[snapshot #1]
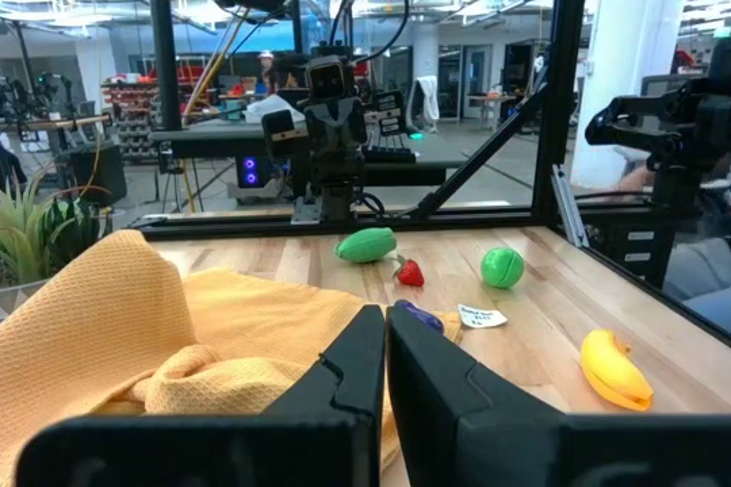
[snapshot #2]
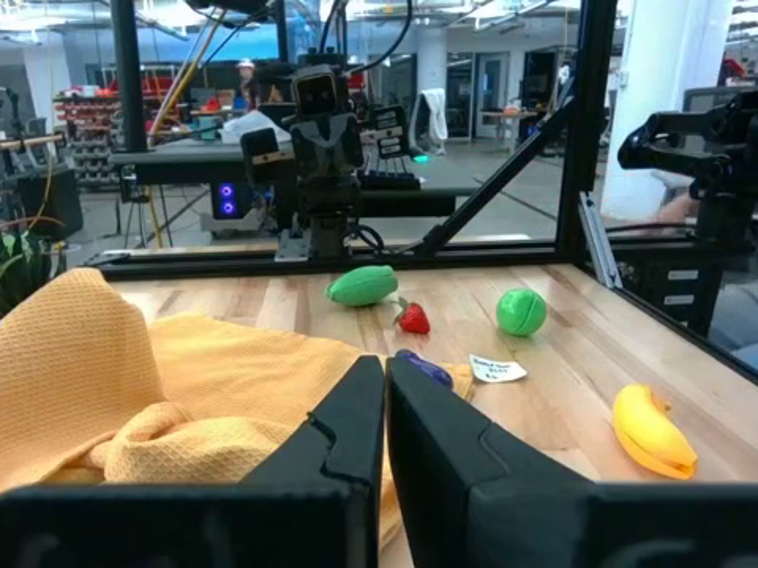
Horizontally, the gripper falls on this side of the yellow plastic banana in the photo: left
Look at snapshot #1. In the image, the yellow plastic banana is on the right.
